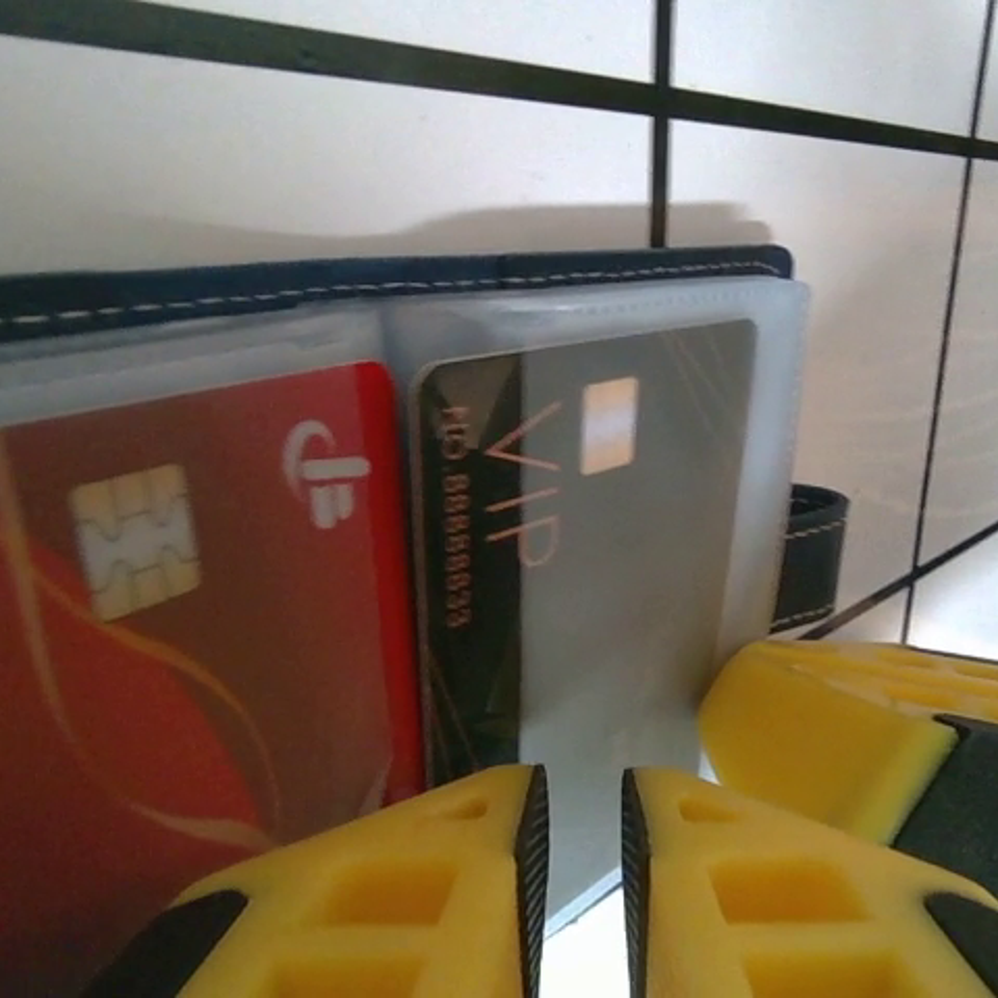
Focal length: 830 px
Which direction, right or left, in the image should the dark grey card marked VIP at (x=483, y=560) be carried to place it onto the red card at (x=121, y=689)?

left

If the dark grey card marked VIP at (x=483, y=560) tows the red card at (x=121, y=689) behind it, which way is the pair heading in the image, right or left?

right

